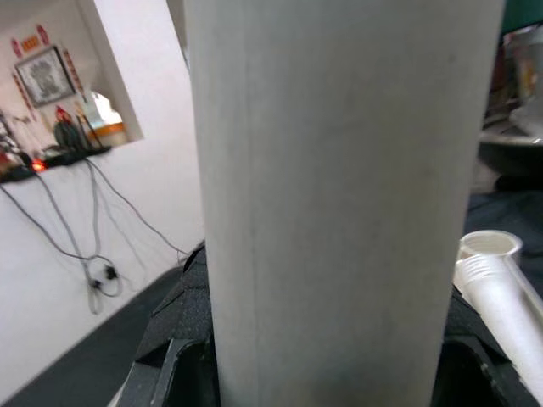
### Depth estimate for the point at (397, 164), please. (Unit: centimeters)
approximately 5 centimeters

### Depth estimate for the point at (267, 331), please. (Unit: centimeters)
approximately 5 centimeters

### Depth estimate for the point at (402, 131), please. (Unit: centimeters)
approximately 5 centimeters

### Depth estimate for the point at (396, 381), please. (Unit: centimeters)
approximately 6 centimeters

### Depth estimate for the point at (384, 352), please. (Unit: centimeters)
approximately 6 centimeters

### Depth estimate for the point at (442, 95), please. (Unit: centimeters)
approximately 5 centimeters

